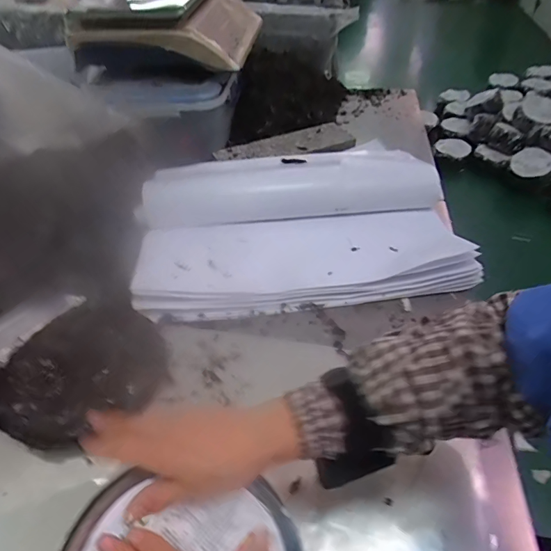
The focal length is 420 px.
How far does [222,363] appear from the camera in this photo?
539 mm

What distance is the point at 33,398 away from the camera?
48.5 centimetres

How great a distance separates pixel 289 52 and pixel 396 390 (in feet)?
3.390

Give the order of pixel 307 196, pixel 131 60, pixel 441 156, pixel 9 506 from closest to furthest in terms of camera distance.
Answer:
pixel 9 506, pixel 307 196, pixel 131 60, pixel 441 156

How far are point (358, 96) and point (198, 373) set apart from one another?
93.5cm

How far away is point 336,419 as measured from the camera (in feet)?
1.052

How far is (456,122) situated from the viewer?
224.2cm

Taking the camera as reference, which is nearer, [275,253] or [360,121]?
[275,253]

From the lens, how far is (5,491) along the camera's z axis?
0.443 meters

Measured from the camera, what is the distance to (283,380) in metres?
0.517

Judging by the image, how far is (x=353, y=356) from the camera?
367mm

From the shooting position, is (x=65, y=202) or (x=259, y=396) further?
(x=65, y=202)

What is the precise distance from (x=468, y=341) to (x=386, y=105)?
92.8 centimetres

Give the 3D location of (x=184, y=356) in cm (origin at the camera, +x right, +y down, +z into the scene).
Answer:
(-11.9, 10.5, 54.3)

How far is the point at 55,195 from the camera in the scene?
66.9 centimetres

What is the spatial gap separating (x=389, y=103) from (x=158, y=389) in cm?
94.9

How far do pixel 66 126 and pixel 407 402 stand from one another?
27.73 inches

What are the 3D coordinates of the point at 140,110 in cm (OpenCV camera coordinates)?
(-25.4, -31.1, 78.6)

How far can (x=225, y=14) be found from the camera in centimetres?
90.9

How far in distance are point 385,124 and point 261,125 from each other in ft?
1.058

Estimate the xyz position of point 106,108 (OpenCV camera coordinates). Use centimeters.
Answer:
(-31.1, -30.6, 76.8)

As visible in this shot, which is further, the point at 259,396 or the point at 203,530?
the point at 259,396

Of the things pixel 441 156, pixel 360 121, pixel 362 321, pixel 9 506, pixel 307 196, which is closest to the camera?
pixel 9 506
